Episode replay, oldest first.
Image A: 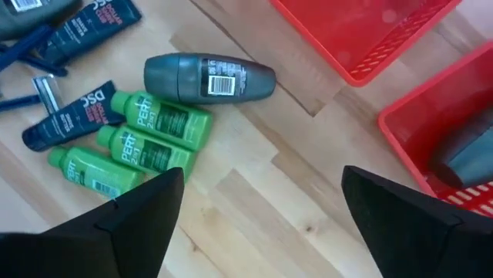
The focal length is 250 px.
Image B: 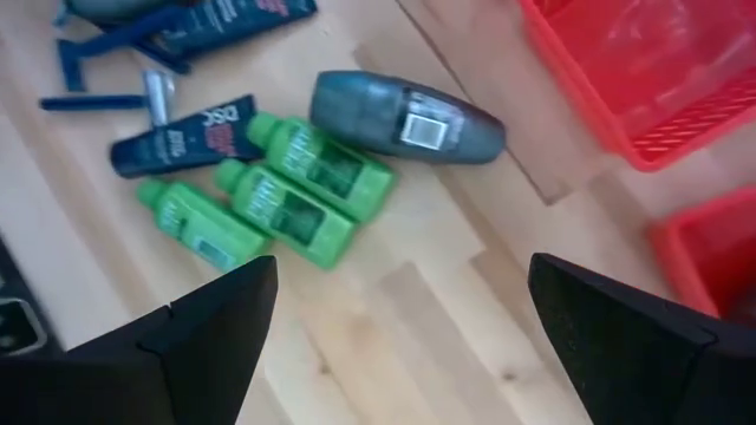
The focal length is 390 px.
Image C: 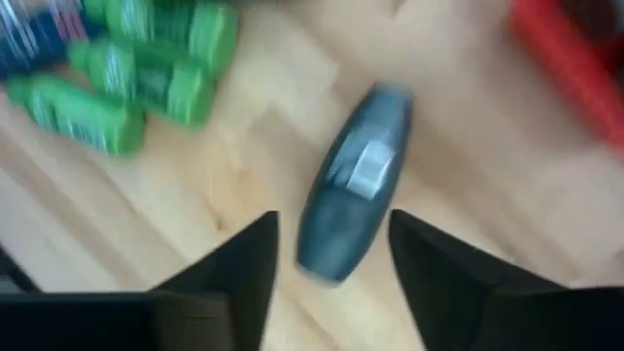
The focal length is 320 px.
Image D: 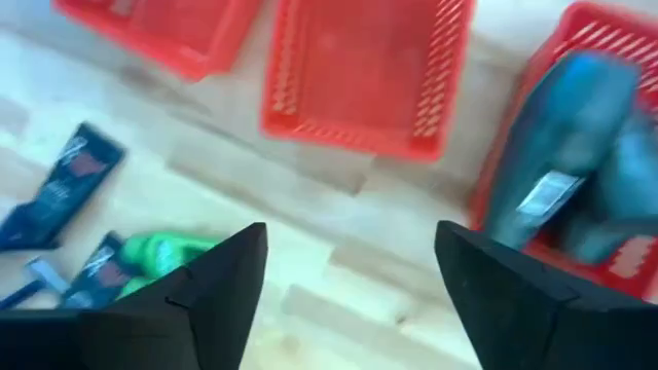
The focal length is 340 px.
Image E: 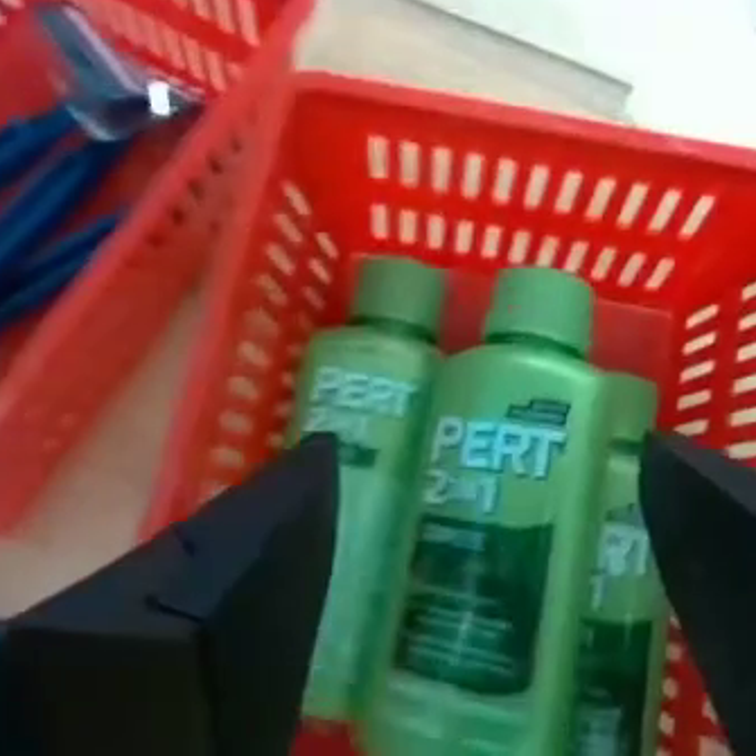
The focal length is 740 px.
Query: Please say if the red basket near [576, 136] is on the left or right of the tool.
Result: Right
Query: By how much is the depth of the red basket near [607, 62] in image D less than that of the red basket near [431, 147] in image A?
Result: 7.0 centimetres
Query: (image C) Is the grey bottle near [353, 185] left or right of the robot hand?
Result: Right
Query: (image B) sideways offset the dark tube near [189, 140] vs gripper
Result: Left: 13.7 centimetres
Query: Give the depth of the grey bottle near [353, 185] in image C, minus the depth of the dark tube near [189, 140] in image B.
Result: -9.7 centimetres
